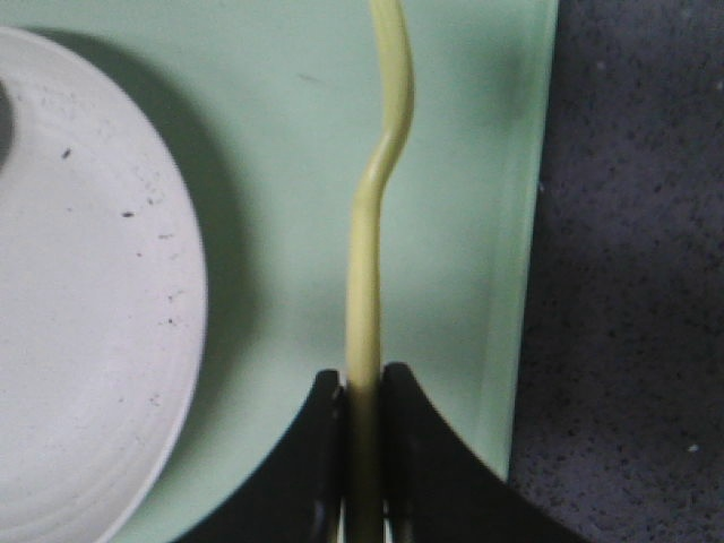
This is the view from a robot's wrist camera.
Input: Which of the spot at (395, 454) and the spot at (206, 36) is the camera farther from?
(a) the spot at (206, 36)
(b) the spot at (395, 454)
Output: a
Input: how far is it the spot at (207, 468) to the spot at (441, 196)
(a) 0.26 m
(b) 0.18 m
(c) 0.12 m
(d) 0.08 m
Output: c
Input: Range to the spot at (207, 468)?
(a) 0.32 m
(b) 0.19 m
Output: b
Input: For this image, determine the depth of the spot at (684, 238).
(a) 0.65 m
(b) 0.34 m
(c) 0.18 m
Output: c
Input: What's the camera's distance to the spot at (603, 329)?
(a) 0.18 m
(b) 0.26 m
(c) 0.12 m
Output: a
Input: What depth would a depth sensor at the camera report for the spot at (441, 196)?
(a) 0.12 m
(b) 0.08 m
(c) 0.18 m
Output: c
